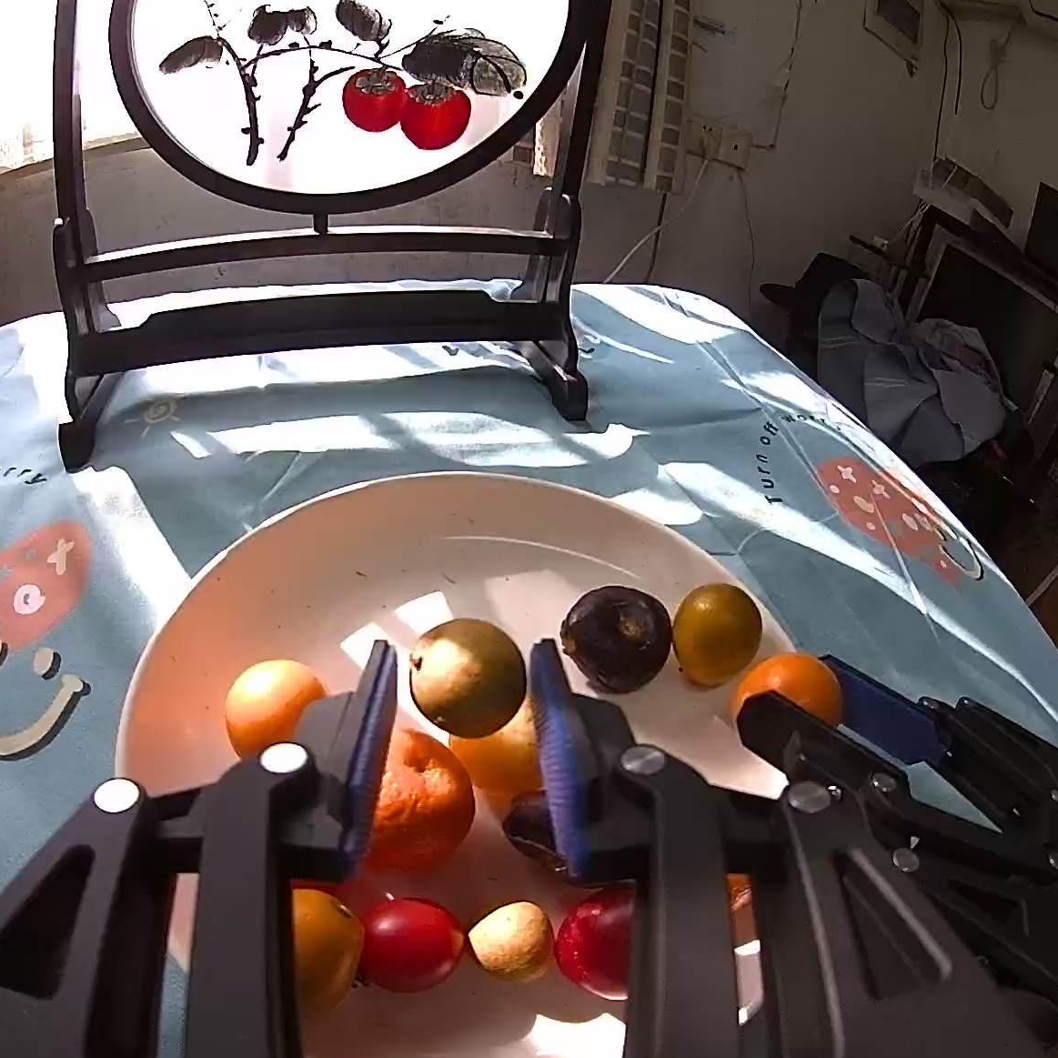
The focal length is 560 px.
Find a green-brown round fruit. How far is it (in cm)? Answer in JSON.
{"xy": [468, 677], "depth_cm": 12.0}
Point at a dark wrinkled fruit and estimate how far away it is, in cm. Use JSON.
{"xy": [615, 638], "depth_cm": 20.8}
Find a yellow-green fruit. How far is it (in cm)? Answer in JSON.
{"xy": [716, 632], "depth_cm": 20.1}
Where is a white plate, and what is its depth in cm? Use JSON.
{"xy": [297, 571], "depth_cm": 23.0}
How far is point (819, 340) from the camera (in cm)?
89.4
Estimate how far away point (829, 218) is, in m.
1.016
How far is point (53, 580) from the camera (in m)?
0.221
